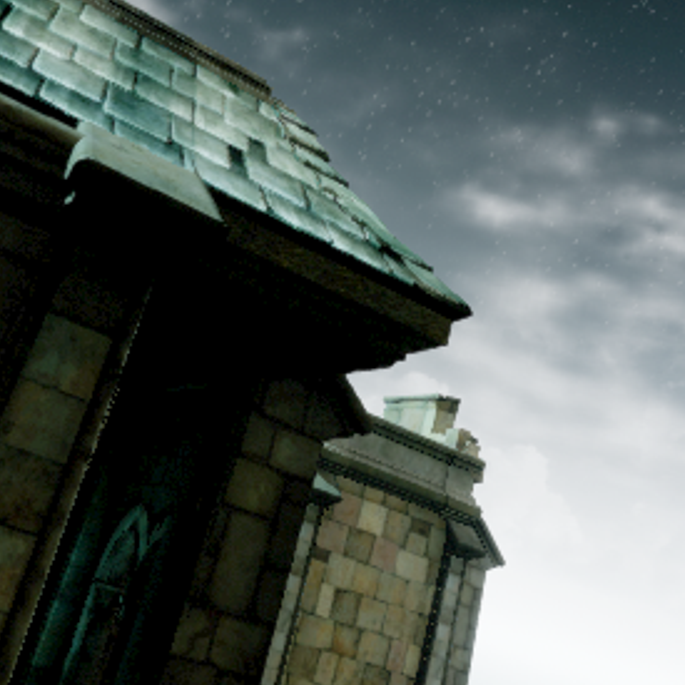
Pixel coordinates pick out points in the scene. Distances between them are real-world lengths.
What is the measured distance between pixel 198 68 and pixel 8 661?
3.83m

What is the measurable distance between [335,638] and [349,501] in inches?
99.3

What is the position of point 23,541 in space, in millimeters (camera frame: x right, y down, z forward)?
(-1339, 803, 3387)

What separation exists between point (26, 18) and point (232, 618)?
4453 millimetres

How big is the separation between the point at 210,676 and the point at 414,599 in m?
12.1

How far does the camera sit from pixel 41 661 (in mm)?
8606

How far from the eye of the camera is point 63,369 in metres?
3.51

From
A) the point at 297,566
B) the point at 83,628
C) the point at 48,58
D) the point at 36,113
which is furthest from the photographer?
the point at 297,566

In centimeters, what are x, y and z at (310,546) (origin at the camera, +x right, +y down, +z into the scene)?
(-72, 380, 1631)

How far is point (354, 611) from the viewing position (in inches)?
665

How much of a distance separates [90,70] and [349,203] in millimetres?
1890

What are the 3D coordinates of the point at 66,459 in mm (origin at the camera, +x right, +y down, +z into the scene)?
(-1214, 486, 3496)

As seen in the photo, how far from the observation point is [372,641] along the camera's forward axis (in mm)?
17054

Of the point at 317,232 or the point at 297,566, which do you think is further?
the point at 297,566

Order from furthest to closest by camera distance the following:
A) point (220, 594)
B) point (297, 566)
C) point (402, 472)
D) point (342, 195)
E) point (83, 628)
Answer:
point (402, 472), point (297, 566), point (83, 628), point (220, 594), point (342, 195)

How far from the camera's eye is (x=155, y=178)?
11.7 feet

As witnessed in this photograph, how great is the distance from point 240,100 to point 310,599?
12748 millimetres

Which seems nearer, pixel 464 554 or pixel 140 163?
pixel 140 163

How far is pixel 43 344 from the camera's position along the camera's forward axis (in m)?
3.47

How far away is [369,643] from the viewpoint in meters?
17.0

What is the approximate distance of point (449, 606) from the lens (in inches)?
705

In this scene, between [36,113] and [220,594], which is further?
[220,594]

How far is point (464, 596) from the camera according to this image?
18.3 meters
